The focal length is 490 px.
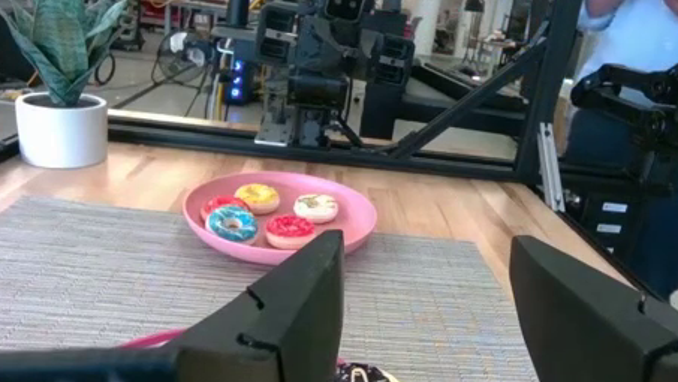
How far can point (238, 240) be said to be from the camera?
48.2cm

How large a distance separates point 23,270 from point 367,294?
0.960 ft

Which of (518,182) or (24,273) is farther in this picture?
(518,182)

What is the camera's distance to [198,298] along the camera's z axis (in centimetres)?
42.4

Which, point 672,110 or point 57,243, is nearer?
point 57,243

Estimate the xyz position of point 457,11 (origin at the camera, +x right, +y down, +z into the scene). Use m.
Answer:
(0.935, -1.419, 3.694)

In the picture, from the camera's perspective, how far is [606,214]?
2.790 feet

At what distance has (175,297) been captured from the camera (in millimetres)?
424

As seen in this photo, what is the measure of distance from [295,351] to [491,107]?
812 mm

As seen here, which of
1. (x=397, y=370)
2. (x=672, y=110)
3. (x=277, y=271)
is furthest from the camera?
(x=672, y=110)

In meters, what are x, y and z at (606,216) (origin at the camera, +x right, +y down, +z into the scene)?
(0.497, 0.048, 0.852)

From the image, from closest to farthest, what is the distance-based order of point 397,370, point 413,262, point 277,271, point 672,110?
point 277,271 → point 397,370 → point 413,262 → point 672,110

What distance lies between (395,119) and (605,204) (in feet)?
1.364

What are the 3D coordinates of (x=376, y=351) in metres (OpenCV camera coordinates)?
(0.030, 0.126, 0.386)

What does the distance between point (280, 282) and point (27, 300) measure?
1.309 feet

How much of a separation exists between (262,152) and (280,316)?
2.288 feet

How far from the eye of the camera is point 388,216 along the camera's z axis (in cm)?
61.3

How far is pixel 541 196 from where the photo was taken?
763mm

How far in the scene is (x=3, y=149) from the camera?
64.0 cm

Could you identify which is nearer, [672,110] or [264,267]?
[264,267]

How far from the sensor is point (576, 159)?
90.2cm

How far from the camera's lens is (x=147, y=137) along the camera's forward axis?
748mm

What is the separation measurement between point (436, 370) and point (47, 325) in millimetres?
289
